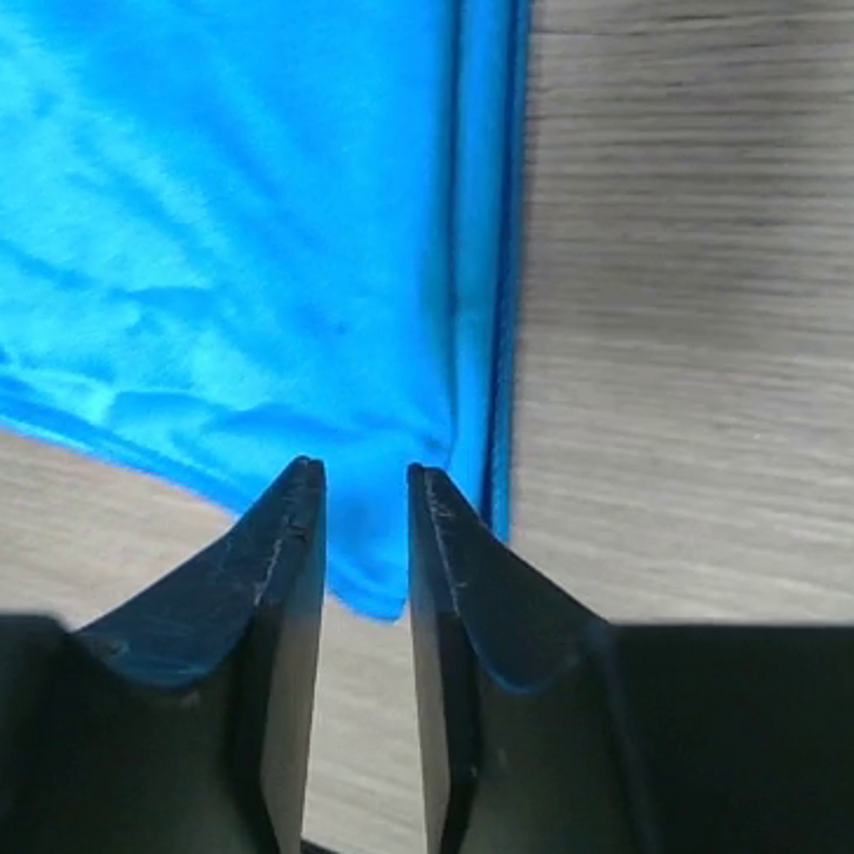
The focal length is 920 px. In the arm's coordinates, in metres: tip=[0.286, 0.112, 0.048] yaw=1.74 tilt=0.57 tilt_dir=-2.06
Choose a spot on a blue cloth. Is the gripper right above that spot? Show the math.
Blue cloth: at (97, 125)
Where the gripper would land: (448, 382)
Gap right in the image: about -0.080 m
Gap up in the image: about 0.039 m
Image right, in the arm's axes = (cos(yaw), sin(yaw)) = (cos(1.74), sin(1.74)) = (-0.168, 0.986)
Image up, in the arm's axes = (-sin(yaw), cos(yaw)) = (-0.986, -0.168)
Move = gap right * image right + gap up * image up = -0.080 * (-0.168, 0.986) + 0.039 * (-0.986, -0.168) = (-0.025, -0.085) m
New position = tip + move = (0.286, 0.112) + (-0.025, -0.085) = (0.261, 0.027) m
Length of the move = sqrt((-0.025)^2 + (-0.085)^2) = 0.089 m
Lined up (within 0.02 m)? 0.089 >= 0.02, so no
